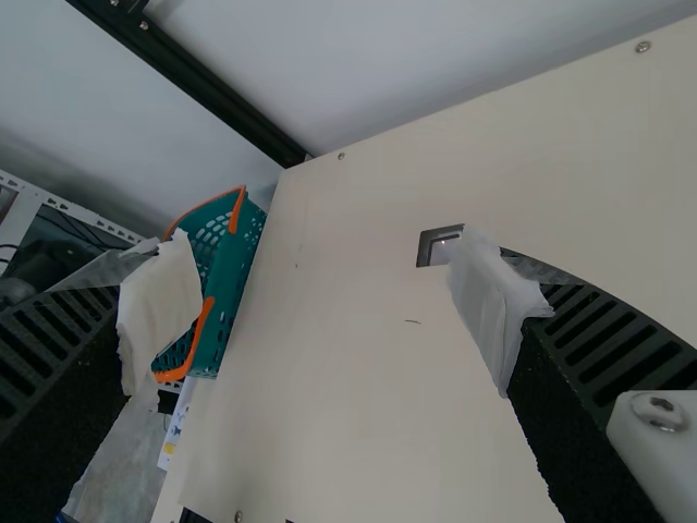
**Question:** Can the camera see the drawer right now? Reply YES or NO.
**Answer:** NO.

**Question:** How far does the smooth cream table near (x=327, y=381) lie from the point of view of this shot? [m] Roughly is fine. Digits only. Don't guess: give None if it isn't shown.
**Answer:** 0.55

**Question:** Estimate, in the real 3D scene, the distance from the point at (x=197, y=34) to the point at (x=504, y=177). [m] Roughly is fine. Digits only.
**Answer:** 0.52

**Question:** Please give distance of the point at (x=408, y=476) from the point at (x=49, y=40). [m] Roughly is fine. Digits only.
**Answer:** 0.89

